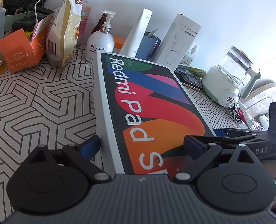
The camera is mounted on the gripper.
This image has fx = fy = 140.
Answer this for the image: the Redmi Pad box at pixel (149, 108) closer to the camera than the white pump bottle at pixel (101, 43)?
yes
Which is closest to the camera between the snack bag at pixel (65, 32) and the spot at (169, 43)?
the snack bag at pixel (65, 32)
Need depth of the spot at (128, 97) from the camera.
6.5 inches
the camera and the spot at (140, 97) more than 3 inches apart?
yes
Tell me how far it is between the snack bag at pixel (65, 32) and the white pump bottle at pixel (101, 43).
4.7 inches
